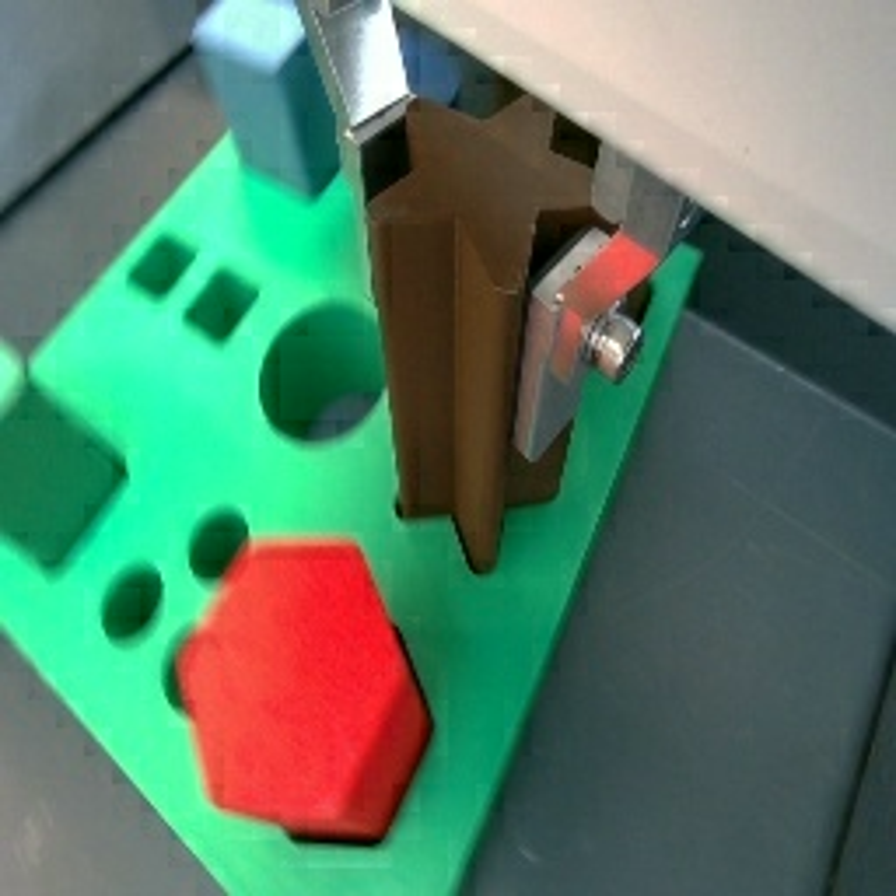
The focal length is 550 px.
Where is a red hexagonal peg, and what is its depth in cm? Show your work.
Position in the image: (299, 687)
Endpoints: (195, 723), (412, 666)
Span in pixels = sqrt((412 - 195)**2 + (723 - 666)**2) = 224 px
Real span ~ 4.9 cm
Distance from the camera = focal length * real span / span in pixels = 550 * 4.9 / 224 = 12.0 cm
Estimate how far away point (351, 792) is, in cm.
11.5
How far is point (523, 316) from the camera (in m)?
0.12
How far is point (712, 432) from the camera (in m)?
0.25
